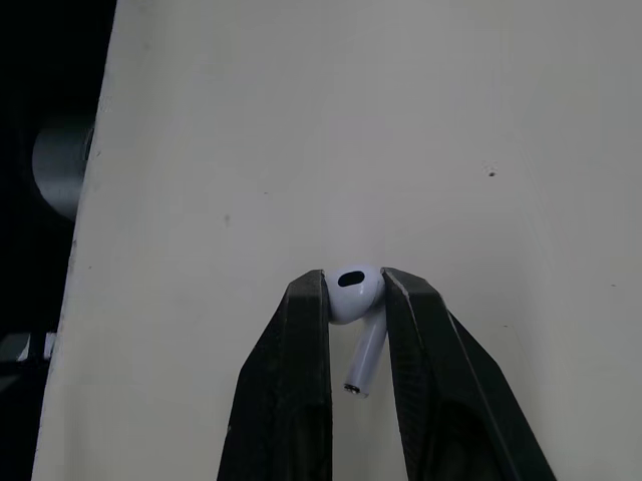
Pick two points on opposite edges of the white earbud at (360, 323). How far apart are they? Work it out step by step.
True span ≈ 3.1 cm
Edges: (353, 265), (369, 389)
Span in the image = √((369 − 353)² + (389 − 265)²) = 125 px
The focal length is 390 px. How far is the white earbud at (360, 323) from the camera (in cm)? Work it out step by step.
Depth = focal length × true span ÷ span in the image = 390 × 3.1 ÷ 125 = 9.7 cm
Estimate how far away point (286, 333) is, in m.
0.07
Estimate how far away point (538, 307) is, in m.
0.12
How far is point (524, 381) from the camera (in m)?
0.12
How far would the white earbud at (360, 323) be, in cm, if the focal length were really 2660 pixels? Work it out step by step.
Depth = focal length × true span ÷ span in the image = 2660 × 3.1 ÷ 125 = 66.0 cm
